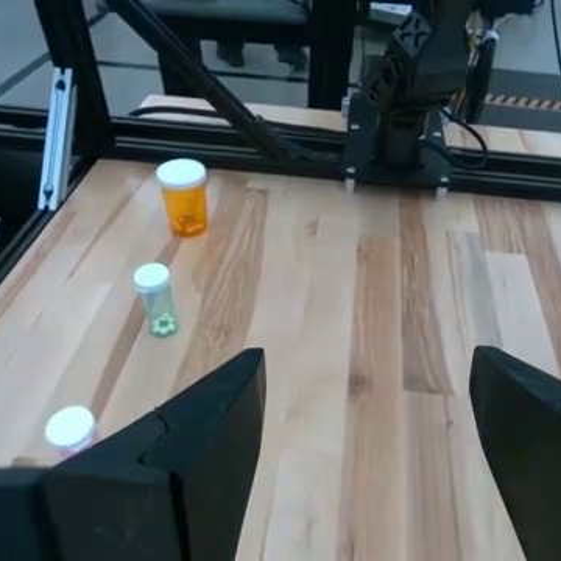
1. Robot, how far forward along the tool axis is the small orange bottle near (183,176) from your fingertips, in centimetres? Just the number.
39.0
2. So how far away from us is the small bluish medicine bottle near (151,278) in this picture, in centimetres? Just the number.
38.5
3. For alignment with the small orange bottle near (183,176), what lateral step should the arm take, in centimetres?
14.6 left
4. Relative to where the hand is now, is the small bluish medicine bottle near (151,278) left or right?
left
